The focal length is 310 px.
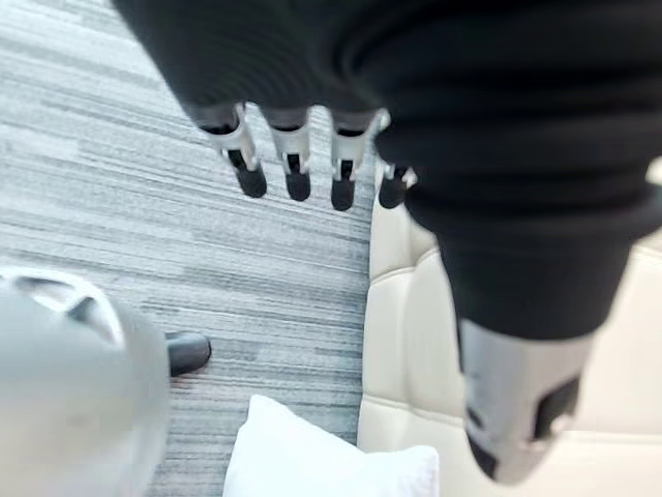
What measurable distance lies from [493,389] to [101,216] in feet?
2.037

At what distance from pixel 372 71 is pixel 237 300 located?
0.546 meters

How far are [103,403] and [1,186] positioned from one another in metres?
0.490

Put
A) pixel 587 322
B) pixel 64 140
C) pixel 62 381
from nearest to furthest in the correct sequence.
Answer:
pixel 587 322, pixel 62 381, pixel 64 140

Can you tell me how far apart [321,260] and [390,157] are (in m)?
0.562

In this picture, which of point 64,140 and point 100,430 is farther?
point 64,140

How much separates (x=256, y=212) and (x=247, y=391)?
322 mm

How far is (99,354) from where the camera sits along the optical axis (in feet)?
0.743

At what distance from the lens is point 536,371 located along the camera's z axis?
0.226ft

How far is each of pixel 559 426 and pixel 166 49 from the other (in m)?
0.127

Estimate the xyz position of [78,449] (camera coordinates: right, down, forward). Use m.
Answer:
(-0.175, 0.129, 0.208)

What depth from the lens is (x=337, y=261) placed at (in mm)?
631

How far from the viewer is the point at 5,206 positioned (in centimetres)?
47.5

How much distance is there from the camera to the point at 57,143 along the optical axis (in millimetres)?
519

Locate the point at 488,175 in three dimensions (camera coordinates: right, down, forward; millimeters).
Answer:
(24, -13, 49)

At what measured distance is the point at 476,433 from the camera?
90 millimetres

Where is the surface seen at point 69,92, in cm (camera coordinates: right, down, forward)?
(-47.2, -29.1, 54.4)

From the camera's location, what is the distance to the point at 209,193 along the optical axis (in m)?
0.582

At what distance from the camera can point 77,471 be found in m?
0.210

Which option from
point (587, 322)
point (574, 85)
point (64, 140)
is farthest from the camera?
point (64, 140)

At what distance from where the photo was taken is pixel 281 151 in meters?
0.161

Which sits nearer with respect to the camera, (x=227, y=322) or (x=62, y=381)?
(x=62, y=381)

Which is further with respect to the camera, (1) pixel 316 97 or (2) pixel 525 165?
(1) pixel 316 97
